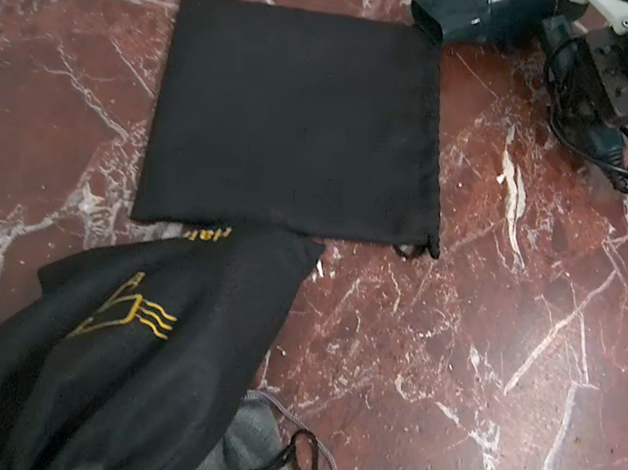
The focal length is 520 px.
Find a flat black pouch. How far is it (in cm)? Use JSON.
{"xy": [291, 125], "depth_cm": 46.2}
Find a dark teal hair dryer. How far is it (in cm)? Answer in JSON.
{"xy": [490, 3], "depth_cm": 47.2}
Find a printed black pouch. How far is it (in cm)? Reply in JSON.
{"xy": [107, 366], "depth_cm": 25.2}
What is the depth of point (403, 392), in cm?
39.9
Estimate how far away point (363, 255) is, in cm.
43.3
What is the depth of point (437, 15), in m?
0.47
